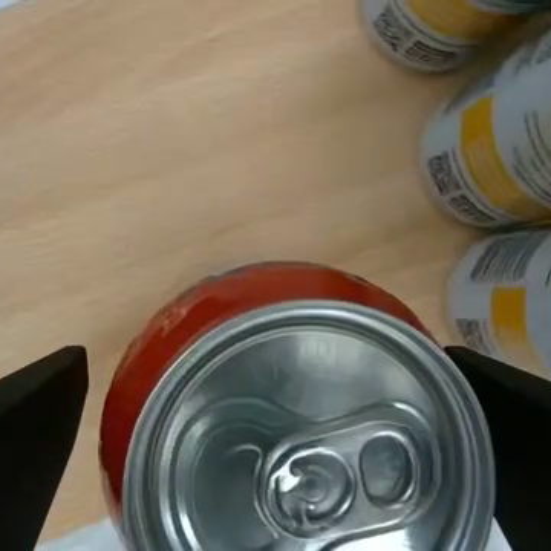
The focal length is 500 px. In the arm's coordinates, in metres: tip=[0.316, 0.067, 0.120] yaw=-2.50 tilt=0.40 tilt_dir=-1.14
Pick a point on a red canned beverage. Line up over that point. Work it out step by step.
Red canned beverage: at (285, 414)
Going straight down, the gripper lands at: (258, 366)
Gap right in the image ~ -0.003 m
Gap up in the image ~ -0.001 m
Image right, in the arm's axes = (cos(yaw), sin(yaw)) = (cos(-2.50), sin(-2.50)) = (-0.801, -0.598)
Image up, in the arm's axes = (-sin(yaw), cos(yaw)) = (0.598, -0.801)
Move = gap right * image right + gap up * image up = -0.003 * (-0.801, -0.598) + (-0.001) * (0.598, -0.801) = (0.002, 0.003) m
Goal = tip + move = (0.316, 0.067) + (0.002, 0.003) = (0.318, 0.070) m
Length of the move = sqrt(0.002**2 + 0.003**2) = 0.004 m
Already lined up (within 0.02 m)? 0.004 < 0.02, so yes
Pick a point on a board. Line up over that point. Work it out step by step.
Board: at (103, 170)
Going straight down, the gripper lands at: (258, 366)
Gap right in the image ~ -0.045 m
Gap up in the image ~ 0.064 m
Image right, in the arm's axes = (cos(yaw), sin(yaw)) = (cos(-2.50), sin(-2.50)) = (-0.801, -0.598)
Image up, in the arm's axes = (-sin(yaw), cos(yaw)) = (0.598, -0.801)
Move = gap right * image right + gap up * image up = -0.045 * (-0.801, -0.598) + 0.064 * (0.598, -0.801) = (0.074, -0.024) m
Goal = tip + move = (0.316, 0.067) + (0.074, -0.024) = (0.390, 0.043) m
Length of the move = sqrt(0.074**2 + (-0.024)**2) = 0.078 m
Already lined up (within 0.02 m)? 0.078 >= 0.02, so no
